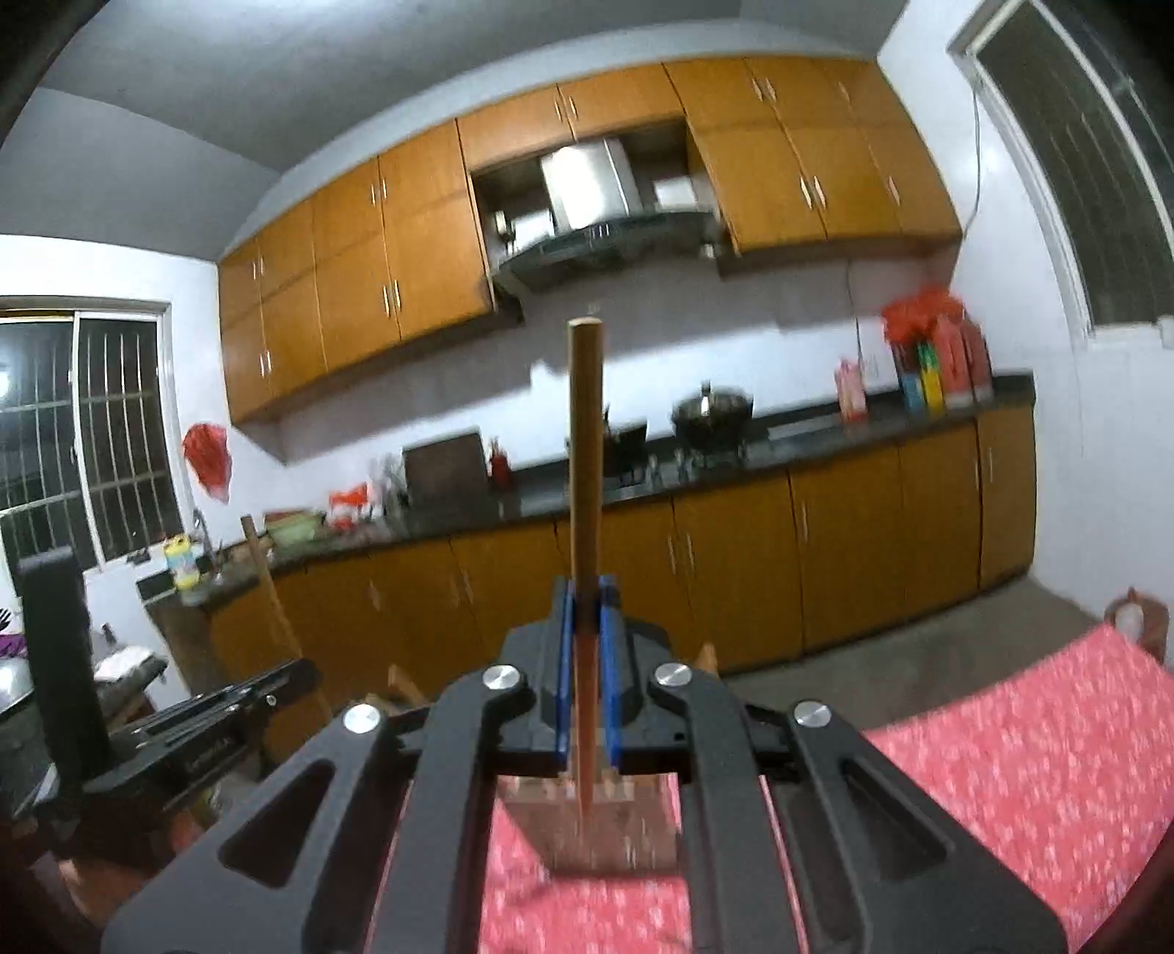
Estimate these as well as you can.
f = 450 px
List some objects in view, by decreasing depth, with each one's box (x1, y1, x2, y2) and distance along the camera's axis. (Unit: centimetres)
1. wooden kitchen cabinet: [262, 272, 327, 398], 173.7 cm
2. wooden kitchen cabinet: [257, 199, 315, 299], 165.4 cm
3. wooden kitchen cabinet: [316, 232, 400, 371], 163.3 cm
4. red plastic bag: [183, 423, 232, 503], 161.7 cm
5. wooden kitchen cabinet: [311, 159, 383, 263], 157.8 cm
6. wooden kitchen cabinet: [388, 192, 492, 339], 157.3 cm
7. wooden kitchen cabinet: [379, 120, 467, 229], 149.6 cm
8. wooden kitchen cabinet: [451, 522, 564, 658], 149.5 cm
9. wooden kitchen cabinet: [457, 85, 573, 172], 141.1 cm
10. wooden kitchen cabinet: [674, 476, 803, 670], 136.7 cm
11. range hood: [493, 139, 724, 296], 136.5 cm
12. wooden kitchen cabinet: [559, 63, 683, 139], 135.0 cm
13. wooden kitchen cabinet: [696, 123, 825, 253], 134.9 cm
14. wooden kitchen cabinet: [791, 447, 905, 652], 129.5 cm
15. wooden kitchen cabinet: [787, 127, 901, 239], 128.0 cm
16. wooden kitchen cabinet: [899, 425, 981, 617], 122.6 cm

